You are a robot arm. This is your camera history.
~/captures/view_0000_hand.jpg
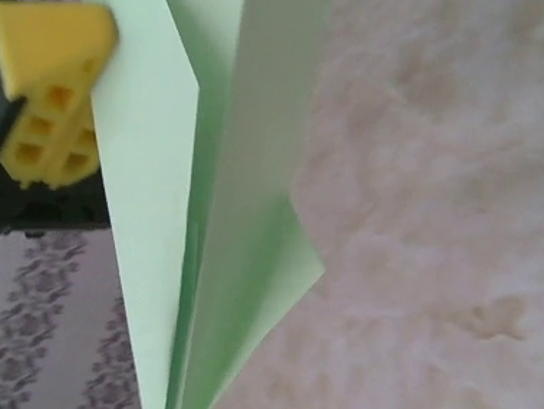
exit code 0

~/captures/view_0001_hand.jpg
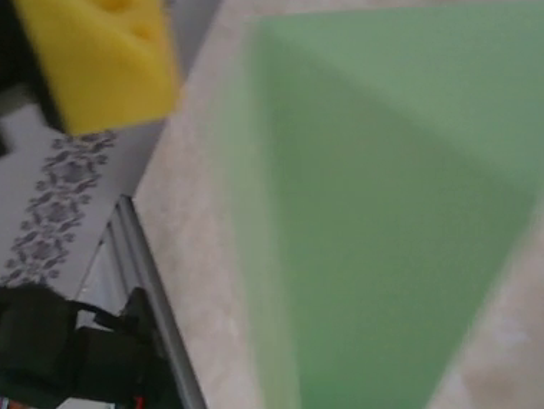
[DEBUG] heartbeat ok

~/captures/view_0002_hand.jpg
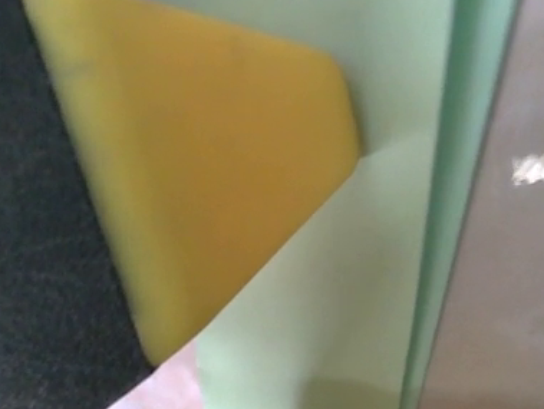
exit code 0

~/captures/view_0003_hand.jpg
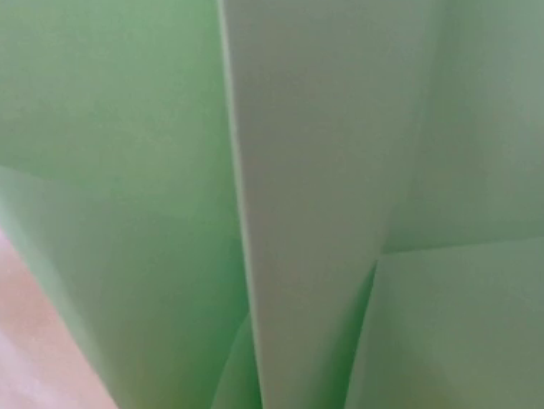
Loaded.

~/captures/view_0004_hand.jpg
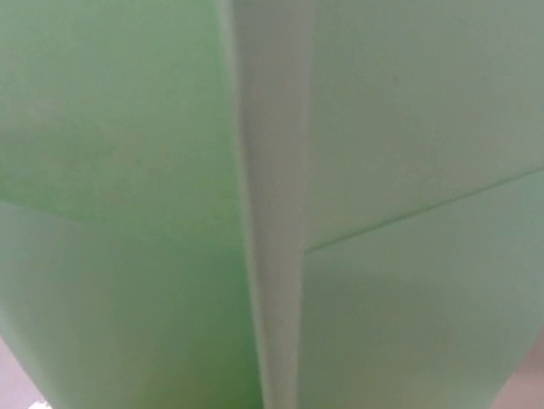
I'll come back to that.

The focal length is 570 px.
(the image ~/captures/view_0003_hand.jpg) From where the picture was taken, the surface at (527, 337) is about 94 mm away.
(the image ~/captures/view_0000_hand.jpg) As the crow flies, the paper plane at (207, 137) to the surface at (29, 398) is 676 mm.
